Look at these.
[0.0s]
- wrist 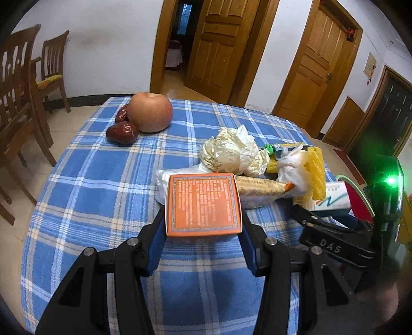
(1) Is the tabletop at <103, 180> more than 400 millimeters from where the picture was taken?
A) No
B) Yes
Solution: A)
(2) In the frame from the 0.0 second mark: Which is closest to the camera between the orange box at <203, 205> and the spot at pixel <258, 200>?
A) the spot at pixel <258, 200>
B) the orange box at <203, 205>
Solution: B)
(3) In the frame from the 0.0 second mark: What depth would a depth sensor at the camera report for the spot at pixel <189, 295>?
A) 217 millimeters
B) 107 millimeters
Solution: B)
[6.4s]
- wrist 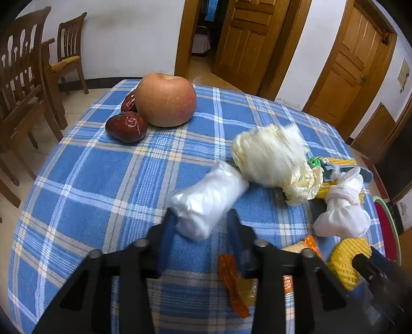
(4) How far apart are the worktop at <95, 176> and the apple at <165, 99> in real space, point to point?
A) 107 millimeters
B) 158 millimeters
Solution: A)
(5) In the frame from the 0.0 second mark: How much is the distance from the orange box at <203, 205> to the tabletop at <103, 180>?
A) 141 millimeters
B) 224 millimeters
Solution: A)
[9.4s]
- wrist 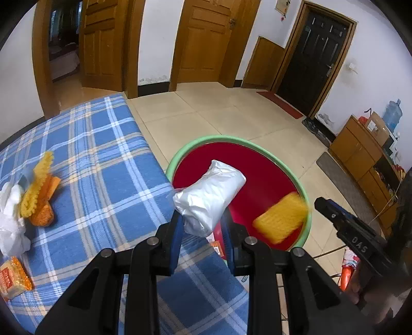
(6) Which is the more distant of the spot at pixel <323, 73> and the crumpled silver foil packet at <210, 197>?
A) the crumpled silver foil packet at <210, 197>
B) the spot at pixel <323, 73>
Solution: B)
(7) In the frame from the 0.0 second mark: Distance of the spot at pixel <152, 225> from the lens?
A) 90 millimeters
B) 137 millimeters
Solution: A)
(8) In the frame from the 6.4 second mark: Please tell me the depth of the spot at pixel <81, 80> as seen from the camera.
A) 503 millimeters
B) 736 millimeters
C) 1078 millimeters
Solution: C)
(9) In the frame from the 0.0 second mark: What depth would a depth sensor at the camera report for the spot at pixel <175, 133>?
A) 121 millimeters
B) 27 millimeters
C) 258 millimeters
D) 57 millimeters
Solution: C)
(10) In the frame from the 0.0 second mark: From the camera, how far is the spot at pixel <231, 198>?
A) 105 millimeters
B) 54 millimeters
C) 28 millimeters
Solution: A)
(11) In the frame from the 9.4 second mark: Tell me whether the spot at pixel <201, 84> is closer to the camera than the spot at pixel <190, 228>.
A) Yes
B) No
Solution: B)
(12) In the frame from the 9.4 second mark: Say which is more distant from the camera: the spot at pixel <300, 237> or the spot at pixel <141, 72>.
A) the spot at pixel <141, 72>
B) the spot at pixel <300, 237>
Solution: A)
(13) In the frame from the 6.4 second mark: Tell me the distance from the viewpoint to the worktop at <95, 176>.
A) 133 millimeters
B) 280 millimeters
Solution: A)
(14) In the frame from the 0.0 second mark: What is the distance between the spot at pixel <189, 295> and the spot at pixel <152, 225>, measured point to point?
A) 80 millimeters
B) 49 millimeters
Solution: A)
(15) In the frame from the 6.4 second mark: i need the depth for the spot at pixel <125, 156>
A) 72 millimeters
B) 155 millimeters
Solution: B)
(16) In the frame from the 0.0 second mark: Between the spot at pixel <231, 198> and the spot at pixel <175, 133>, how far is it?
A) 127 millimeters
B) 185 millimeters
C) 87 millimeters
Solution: B)
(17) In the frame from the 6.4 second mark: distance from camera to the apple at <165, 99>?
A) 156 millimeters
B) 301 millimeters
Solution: A)
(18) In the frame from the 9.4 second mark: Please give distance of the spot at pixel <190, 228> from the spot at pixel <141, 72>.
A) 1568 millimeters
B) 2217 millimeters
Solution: A)
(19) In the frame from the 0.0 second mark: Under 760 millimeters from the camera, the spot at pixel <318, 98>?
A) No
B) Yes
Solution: A)
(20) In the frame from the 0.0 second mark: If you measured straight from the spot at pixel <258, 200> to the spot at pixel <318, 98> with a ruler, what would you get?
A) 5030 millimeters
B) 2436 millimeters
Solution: B)
